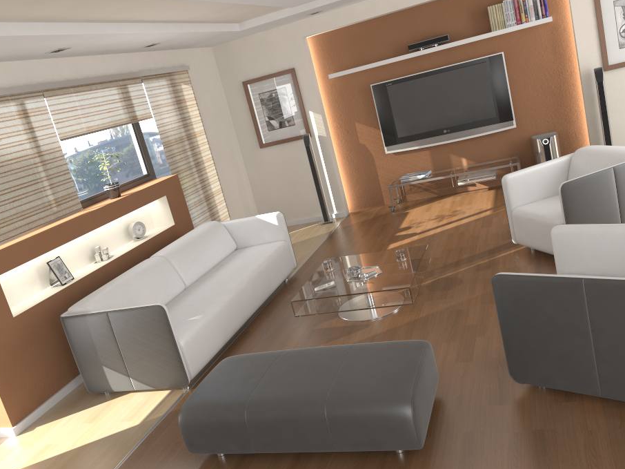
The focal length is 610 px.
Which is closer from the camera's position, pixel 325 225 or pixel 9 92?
pixel 9 92

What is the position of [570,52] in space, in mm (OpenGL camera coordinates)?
(2890, 2036, -6857)

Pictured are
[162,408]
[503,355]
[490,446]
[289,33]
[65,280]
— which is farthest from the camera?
[289,33]

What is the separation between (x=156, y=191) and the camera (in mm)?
6137

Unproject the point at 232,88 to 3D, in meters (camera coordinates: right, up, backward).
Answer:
(-1.05, 1.91, -7.97)

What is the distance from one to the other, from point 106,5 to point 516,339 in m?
3.29

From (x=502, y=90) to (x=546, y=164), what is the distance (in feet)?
7.47

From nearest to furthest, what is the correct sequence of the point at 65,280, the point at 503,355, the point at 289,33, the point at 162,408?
the point at 503,355
the point at 162,408
the point at 65,280
the point at 289,33

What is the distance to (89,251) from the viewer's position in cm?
548

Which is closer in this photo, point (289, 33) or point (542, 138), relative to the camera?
point (542, 138)

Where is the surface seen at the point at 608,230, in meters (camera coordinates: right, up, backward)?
(1.60, 0.02, -3.31)

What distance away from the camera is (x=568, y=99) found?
701 centimetres

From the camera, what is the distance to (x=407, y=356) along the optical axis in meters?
3.14

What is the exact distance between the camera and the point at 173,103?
6.80 m

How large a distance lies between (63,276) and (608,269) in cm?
397

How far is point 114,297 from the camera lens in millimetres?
4510

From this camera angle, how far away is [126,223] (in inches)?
237

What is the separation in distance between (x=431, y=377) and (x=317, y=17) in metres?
5.36

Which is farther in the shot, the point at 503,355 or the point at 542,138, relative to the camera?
the point at 542,138

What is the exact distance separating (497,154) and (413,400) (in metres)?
5.25

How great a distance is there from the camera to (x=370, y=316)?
462cm

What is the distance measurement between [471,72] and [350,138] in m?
1.70

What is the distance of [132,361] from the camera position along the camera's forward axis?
421 centimetres
